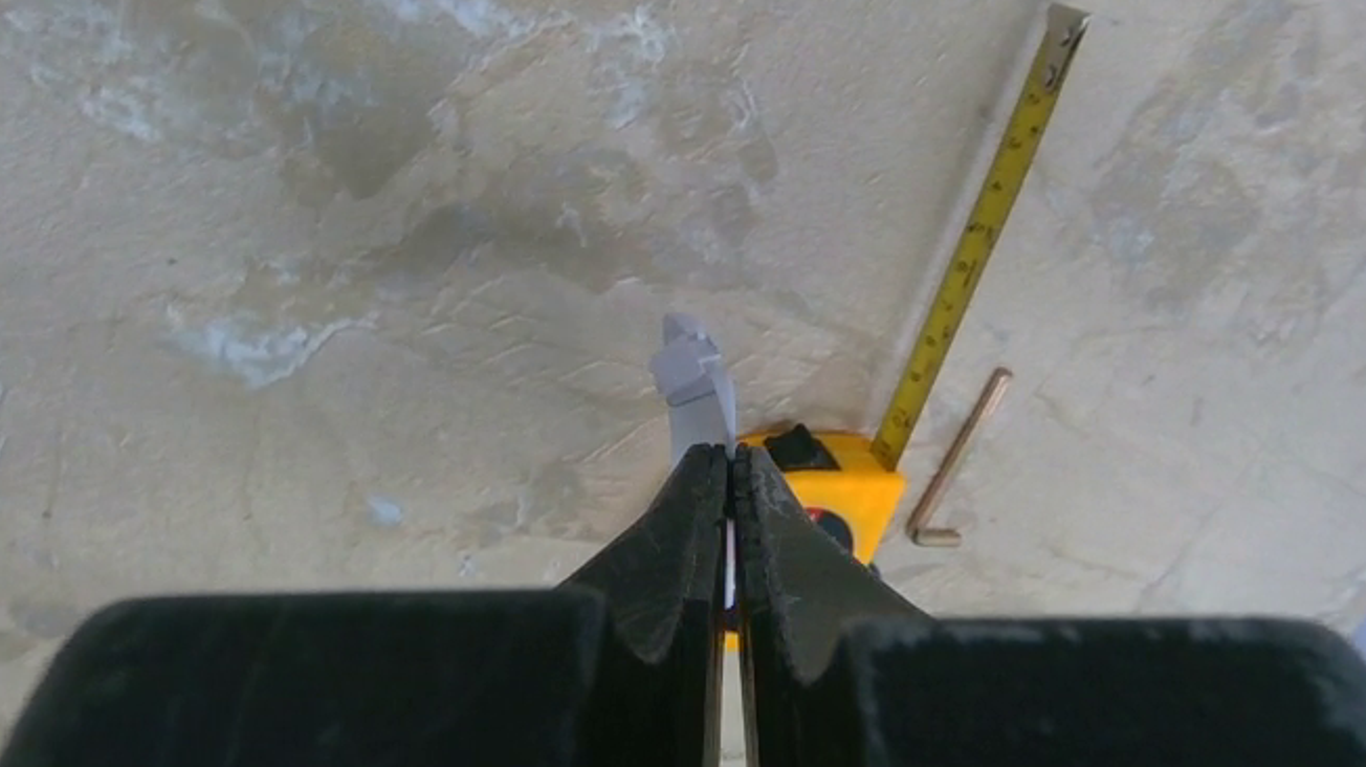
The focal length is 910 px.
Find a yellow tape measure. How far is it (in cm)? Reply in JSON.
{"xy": [1063, 34], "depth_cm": 18.2}
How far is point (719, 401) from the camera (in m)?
0.134
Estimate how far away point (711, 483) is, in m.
0.120
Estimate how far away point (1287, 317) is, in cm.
29.2
